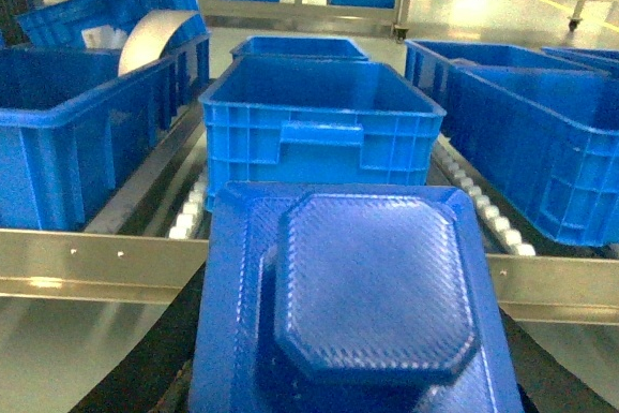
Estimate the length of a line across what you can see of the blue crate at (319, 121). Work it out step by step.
True size ≈ 30.6 cm
Edges: (208, 135), (440, 107)
Apparent size = √((440 - 208)² + (135 - 107)²) = 234 px
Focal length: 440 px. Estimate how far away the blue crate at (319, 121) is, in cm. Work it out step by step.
Distance = focal length · true size / apparent size = 440 · 30.6 / 234 = 57.5 cm
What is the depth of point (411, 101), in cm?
67.1
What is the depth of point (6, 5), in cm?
98.9
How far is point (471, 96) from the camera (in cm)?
84.6
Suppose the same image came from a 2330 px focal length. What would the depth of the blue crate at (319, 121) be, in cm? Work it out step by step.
Distance = focal length · true size / apparent size = 2330 · 30.6 / 234 = 304.7 cm
